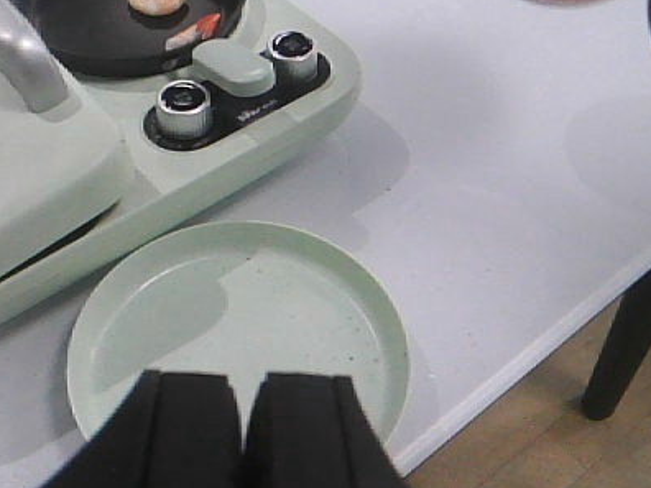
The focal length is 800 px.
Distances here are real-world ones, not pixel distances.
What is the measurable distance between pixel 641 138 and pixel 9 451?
18.21 inches

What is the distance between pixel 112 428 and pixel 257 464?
18mm

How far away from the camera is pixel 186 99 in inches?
18.72

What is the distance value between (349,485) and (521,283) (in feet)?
1.42

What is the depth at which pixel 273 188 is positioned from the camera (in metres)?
0.54

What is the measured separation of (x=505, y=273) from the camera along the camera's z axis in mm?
509

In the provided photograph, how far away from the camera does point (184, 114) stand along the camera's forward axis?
46.6 centimetres

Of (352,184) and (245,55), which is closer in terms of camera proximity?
(245,55)

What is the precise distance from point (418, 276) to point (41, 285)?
22.4 cm

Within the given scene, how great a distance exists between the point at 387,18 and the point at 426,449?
37.6 cm

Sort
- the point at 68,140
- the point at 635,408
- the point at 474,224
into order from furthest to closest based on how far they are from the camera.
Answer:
the point at 635,408 > the point at 474,224 > the point at 68,140

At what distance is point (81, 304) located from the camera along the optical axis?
18.57 inches

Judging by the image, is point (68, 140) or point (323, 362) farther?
point (323, 362)

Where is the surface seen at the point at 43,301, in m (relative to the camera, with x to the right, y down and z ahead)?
(-0.169, 0.035, 0.470)

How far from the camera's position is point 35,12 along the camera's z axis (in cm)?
55.4

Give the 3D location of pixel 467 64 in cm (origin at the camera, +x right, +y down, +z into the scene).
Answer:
(10.8, -13.7, 63.3)

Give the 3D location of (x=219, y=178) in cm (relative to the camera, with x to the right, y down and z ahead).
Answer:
(-6.3, -3.9, 47.8)

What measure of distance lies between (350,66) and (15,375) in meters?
0.29

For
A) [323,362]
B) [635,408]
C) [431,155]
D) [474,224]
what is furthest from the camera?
[635,408]

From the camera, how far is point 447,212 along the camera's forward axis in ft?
1.76

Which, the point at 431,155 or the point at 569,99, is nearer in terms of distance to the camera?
the point at 431,155

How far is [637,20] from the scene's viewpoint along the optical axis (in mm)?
678

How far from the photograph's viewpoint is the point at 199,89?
478 millimetres
